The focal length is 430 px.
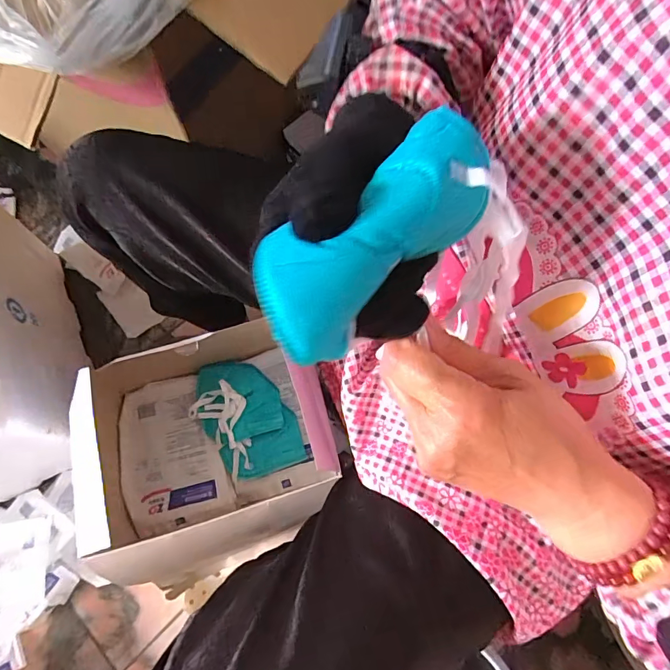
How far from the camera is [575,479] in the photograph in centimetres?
20.9

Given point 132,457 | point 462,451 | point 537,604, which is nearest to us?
point 462,451

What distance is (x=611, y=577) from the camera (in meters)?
0.218

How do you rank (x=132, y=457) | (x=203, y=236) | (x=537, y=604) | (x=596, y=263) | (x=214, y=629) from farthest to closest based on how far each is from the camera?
(x=132, y=457) > (x=203, y=236) > (x=537, y=604) > (x=214, y=629) > (x=596, y=263)

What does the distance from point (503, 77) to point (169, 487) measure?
0.540m

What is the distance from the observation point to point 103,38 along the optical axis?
384mm

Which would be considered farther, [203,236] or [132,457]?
[132,457]

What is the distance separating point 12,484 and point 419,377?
757 millimetres

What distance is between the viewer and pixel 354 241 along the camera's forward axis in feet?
0.551

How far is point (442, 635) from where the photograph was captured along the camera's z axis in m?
0.316

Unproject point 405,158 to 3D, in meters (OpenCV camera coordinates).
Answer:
(0.030, -0.076, 0.184)

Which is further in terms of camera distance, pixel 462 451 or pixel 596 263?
pixel 596 263

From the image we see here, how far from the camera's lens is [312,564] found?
0.329 m

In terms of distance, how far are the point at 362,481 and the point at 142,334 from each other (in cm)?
61.1

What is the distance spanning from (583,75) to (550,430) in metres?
0.168

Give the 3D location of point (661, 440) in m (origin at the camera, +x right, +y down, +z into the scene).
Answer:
(0.170, 0.055, 0.223)

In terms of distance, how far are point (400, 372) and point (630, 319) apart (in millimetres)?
122

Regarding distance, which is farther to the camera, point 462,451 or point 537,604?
point 537,604

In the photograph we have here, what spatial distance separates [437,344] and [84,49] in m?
0.406

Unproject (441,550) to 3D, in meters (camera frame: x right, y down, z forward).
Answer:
(0.082, 0.165, 0.328)

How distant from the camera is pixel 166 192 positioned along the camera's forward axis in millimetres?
396

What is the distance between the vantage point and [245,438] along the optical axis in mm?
531

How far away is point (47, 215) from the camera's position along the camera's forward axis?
89.6 centimetres
